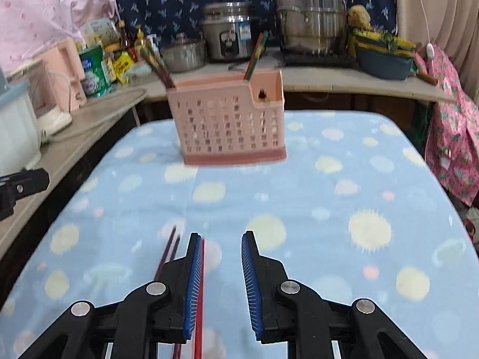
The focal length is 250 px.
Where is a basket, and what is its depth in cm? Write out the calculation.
Position in the image: (229, 121)
Endpoints: (175, 122), (283, 114)
Size in the image = sqrt((283 - 175)^2 + (122 - 114)^2) = 108 px
Actual size: about 17.9 cm
Distance from the camera = focal length * actual size / size in the image = 250 * 17.9 / 108 = 41.4 cm
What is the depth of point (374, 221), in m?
0.281
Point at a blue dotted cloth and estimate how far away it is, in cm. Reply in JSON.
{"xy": [356, 217], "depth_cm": 29.3}
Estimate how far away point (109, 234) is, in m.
0.341
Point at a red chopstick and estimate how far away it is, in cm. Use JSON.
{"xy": [197, 349], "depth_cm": 19.9}
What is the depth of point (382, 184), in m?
0.331
